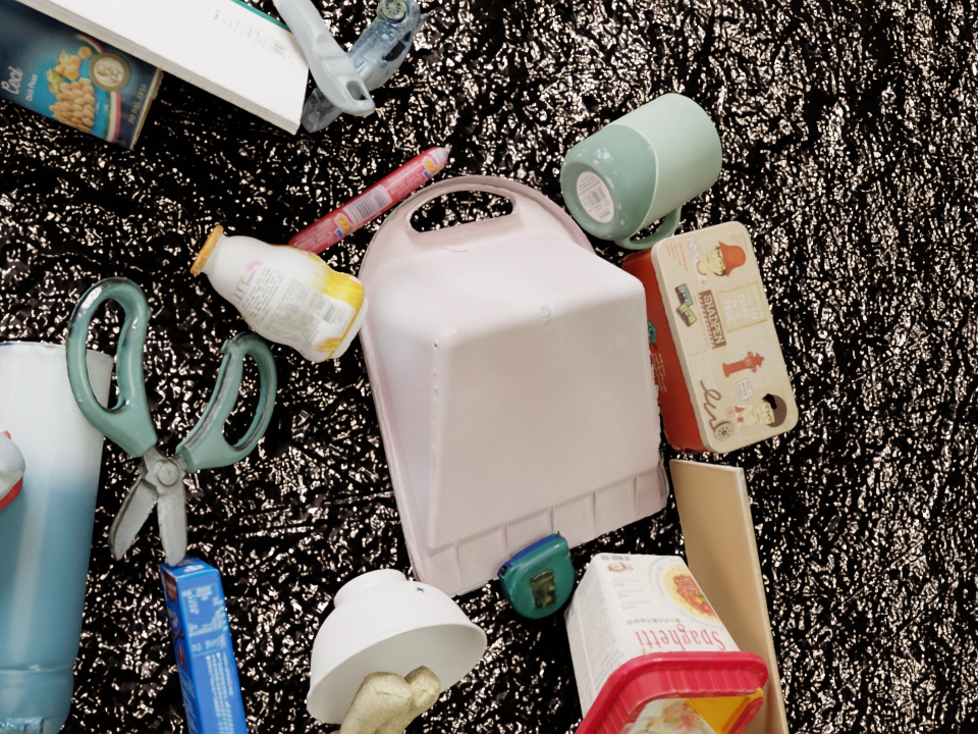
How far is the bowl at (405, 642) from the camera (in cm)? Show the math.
Edge pixels: (313, 645), (486, 645)
True span ≈ 11.3 cm
Span in the image = 486 - 313 = 173 px
Focal length ≈ 930 px
Depth = focal length · true span / span in the image = 930 · 11.3 / 173 = 60.7 cm
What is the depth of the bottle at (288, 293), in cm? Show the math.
Edge pixels: (200, 250), (358, 331)
True span ≈ 11.5 cm
Span in the image = √((358 - 200)² + (331 - 250)²) = 178 px
Depth = focal length · true span / span in the image = 930 · 11.5 / 178 = 60.1 cm
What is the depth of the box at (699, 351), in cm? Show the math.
Edge pixels: (684, 232), (739, 448)
True span ≈ 17.6 cm
Span in the image = √((739 - 684)² + (448 - 232)²) = 223 px
Depth = focal length · true span / span in the image = 930 · 17.6 / 223 = 73.4 cm
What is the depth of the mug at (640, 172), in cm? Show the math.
Edge pixels: (574, 219), (716, 131)
True span ≈ 13.2 cm
Span in the image = √((716 - 574)² + (219 - 131)²) = 167 px
Depth = focal length · true span / span in the image = 930 · 13.2 / 167 = 73.5 cm
